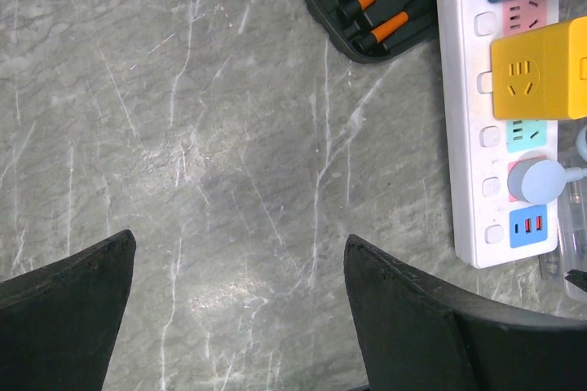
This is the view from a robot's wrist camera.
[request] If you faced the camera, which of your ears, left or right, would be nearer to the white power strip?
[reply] left
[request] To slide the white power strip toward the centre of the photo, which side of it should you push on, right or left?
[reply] right
